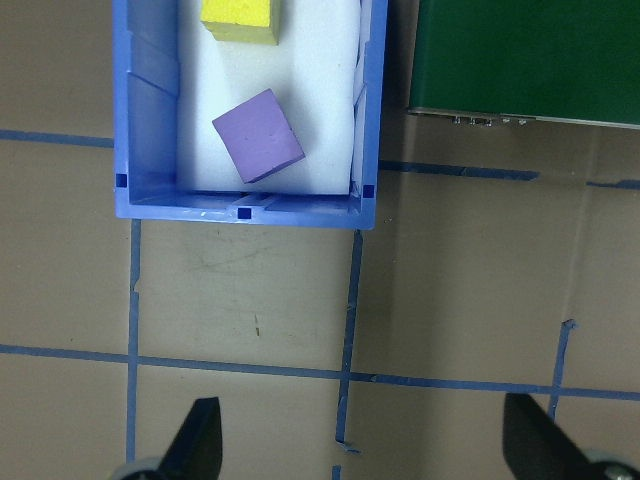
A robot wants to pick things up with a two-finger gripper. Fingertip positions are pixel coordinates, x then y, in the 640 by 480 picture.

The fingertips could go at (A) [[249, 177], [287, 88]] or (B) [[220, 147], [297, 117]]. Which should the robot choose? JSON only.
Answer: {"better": "B", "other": "finger_hits_object"}

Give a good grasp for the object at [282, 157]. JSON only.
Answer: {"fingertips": [[224, 159], [300, 118]]}

